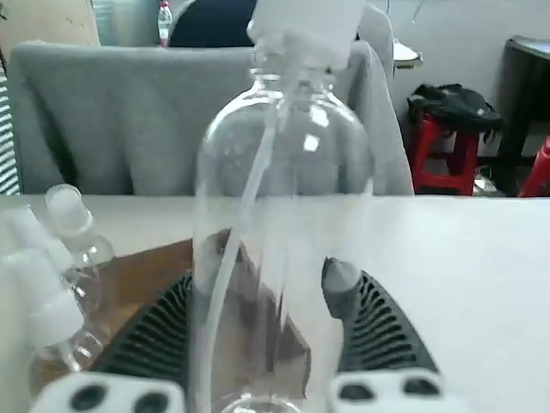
Give me the range from the camera to the spot at pixel (509, 86). Use a full sentence.
Answer:
The spot at pixel (509, 86) has a depth from the camera of 179.1 centimetres.
Which of the spot at pixel (100, 127) and the spot at pixel (388, 260) is at the front, depth-wise? Use a full sentence.
Answer:
Measured from the camera, the closer of the spot at pixel (100, 127) and the spot at pixel (388, 260) is the spot at pixel (388, 260).
What distance separates the grey chair at (113, 113) from the camera? Use a full sentence.
Answer:
Seen from the camera, the grey chair at (113, 113) lies at a depth of 46.9 centimetres.
Check: the spot at pixel (452, 77) nearer than 360 centimetres to camera?
Answer:
Yes.
hey which is further back, the spot at pixel (182, 189) or the spot at pixel (479, 276)
Use a full sentence.
Answer:
Of the spot at pixel (182, 189) and the spot at pixel (479, 276), the one farther from the camera is the spot at pixel (182, 189).
distance camera the spot at pixel (532, 115)
Use a full sentence.
Answer:
The z-distance from the camera to the spot at pixel (532, 115) is 170.1 centimetres.
